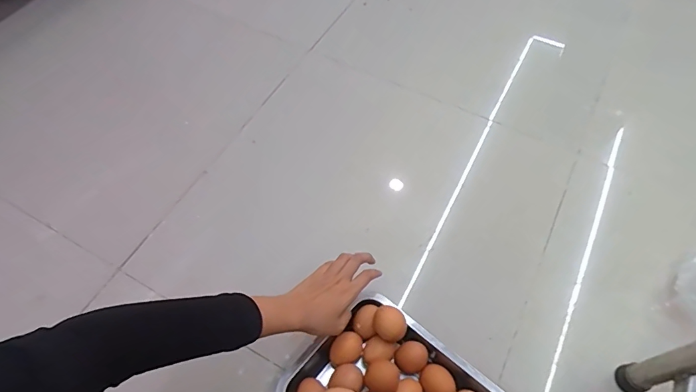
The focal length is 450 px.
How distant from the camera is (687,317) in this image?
0.682 metres

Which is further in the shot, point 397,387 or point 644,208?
point 644,208

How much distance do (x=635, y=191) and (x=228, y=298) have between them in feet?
4.622

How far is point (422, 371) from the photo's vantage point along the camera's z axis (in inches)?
24.65

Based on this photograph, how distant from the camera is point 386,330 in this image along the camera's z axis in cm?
60.9

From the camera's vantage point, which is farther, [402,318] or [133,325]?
[402,318]

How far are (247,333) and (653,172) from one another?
1.411 m

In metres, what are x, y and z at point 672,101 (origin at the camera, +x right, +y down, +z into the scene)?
(1.000, -0.290, 1.382)

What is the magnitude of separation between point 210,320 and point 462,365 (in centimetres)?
35.9

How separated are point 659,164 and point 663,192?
0.087 meters

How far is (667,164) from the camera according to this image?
1.350 metres

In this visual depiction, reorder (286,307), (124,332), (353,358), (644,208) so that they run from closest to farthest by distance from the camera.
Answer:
(124,332) → (286,307) → (353,358) → (644,208)

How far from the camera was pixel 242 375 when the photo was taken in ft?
2.106

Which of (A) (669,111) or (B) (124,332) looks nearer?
(B) (124,332)

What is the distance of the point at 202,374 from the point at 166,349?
263mm

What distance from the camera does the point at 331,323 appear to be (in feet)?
1.784

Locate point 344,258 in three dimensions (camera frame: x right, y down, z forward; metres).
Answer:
(-0.005, 0.084, 0.600)

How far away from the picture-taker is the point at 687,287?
0.682 meters

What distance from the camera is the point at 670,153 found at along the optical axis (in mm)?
1348

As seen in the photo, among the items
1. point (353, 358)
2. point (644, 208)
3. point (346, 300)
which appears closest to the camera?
point (346, 300)

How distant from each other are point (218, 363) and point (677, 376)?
0.593 m

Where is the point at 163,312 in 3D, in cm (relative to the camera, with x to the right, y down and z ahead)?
(-17.0, 10.7, 41.3)

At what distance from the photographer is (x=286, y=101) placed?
933 millimetres
